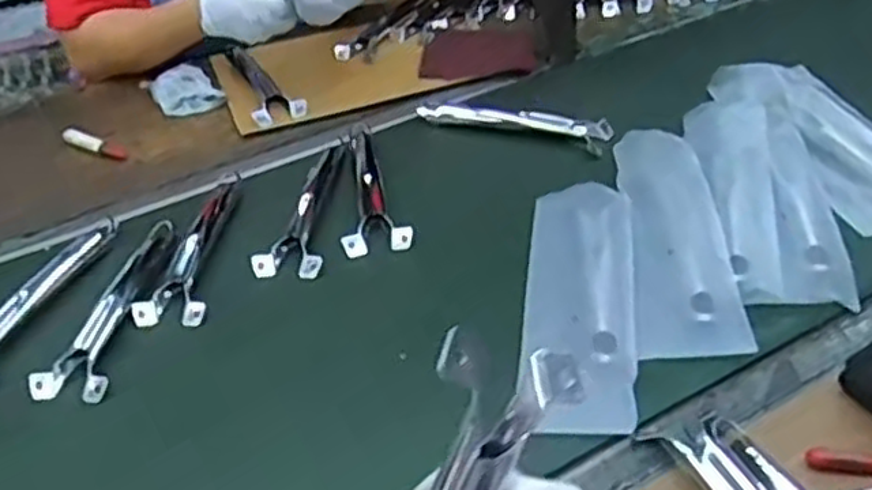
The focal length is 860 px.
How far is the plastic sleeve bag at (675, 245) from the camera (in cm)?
77.3
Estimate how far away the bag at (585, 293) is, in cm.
72.4
